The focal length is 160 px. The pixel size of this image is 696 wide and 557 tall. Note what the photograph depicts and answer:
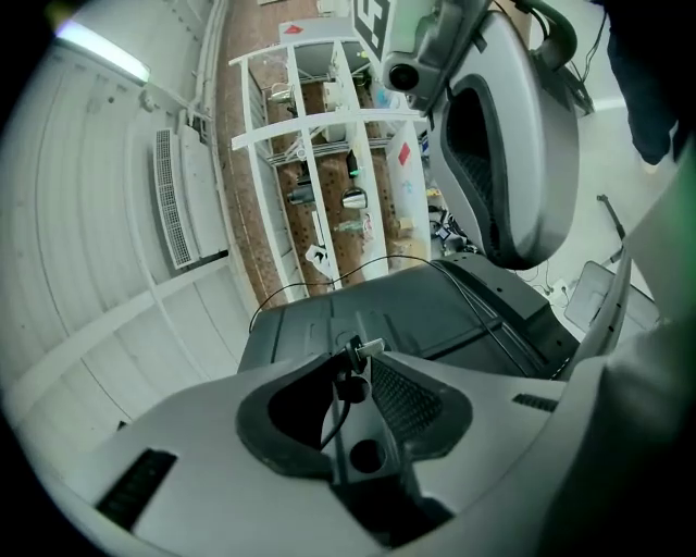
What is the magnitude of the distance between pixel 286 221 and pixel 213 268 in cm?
94.0

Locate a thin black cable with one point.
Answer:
(342, 421)

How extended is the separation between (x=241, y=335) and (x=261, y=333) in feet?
6.730

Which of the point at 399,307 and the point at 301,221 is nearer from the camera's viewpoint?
the point at 399,307

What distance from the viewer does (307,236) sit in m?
1.837

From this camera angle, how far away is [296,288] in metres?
1.568

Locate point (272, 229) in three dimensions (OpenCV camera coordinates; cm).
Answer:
(-60.4, -35.2, 117.5)

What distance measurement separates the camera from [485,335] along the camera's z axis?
227 millimetres

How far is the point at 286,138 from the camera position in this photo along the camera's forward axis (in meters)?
1.473

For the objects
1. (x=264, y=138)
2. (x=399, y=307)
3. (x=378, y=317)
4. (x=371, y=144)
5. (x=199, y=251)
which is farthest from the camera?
(x=371, y=144)

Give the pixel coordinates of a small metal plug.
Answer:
(368, 349)

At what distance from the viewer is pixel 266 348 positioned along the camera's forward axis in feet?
1.076

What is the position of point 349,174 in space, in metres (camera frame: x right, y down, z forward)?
(-0.016, -1.047, 1.572)

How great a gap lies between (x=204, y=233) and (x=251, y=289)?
35.93 inches

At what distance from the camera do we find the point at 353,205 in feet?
4.367

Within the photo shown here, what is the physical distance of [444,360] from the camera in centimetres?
22.1

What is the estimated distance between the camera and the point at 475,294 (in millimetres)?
300

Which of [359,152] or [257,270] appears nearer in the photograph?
[359,152]

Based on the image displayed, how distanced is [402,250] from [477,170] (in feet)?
4.309
